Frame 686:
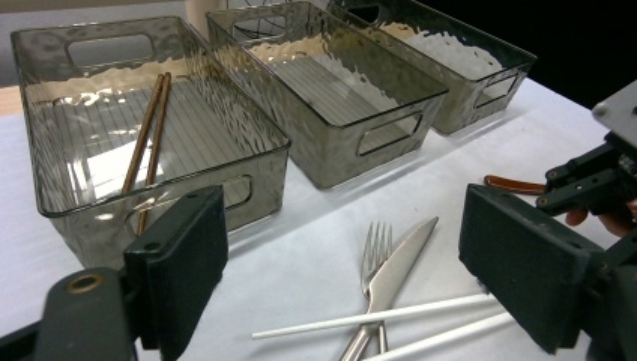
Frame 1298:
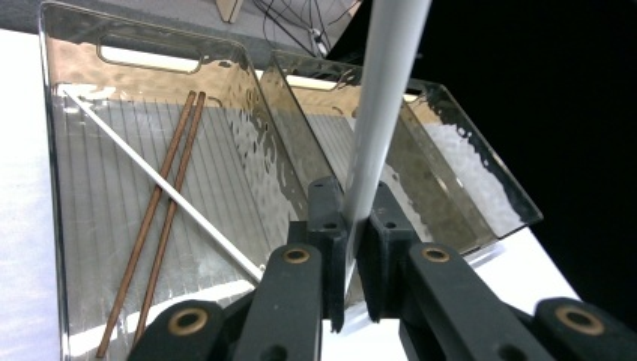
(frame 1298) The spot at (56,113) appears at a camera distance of 10 inches.
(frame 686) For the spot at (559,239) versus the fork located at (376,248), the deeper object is the fork located at (376,248).
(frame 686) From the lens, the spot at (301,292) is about 10 inches away.
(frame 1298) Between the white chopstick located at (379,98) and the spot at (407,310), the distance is 2 inches.
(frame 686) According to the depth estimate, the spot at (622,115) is 8 inches from the camera.
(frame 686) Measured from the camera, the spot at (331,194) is 12 inches away.
